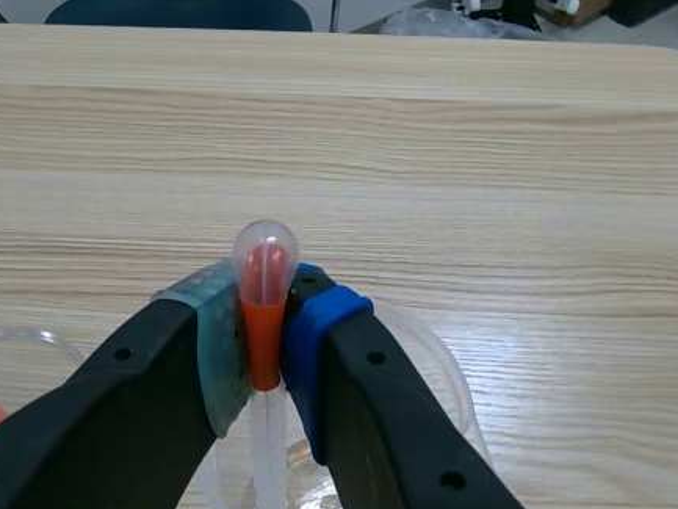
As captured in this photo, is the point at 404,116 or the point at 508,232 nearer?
the point at 508,232

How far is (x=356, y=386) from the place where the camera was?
0.267 ft

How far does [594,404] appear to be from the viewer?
0.262m

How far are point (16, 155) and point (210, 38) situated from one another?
6.09 inches

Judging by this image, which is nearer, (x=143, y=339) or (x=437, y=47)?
(x=143, y=339)

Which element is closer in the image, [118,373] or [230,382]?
[118,373]

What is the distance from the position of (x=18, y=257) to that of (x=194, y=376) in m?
0.246

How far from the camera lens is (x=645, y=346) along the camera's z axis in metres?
0.282

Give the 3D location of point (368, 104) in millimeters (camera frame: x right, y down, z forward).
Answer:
(18, -93, 384)

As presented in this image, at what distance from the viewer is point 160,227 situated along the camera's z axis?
0.317 m

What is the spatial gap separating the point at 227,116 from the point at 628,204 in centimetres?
23.6

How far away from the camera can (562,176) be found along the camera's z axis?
1.148ft

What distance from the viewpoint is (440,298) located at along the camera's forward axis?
11.59 inches

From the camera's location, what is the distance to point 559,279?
11.98 inches

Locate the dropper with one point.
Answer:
[265,260]

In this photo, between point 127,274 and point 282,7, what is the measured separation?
0.789m

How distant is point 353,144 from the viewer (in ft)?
1.182

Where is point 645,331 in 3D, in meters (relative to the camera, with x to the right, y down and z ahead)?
(0.143, 0.036, 0.287)
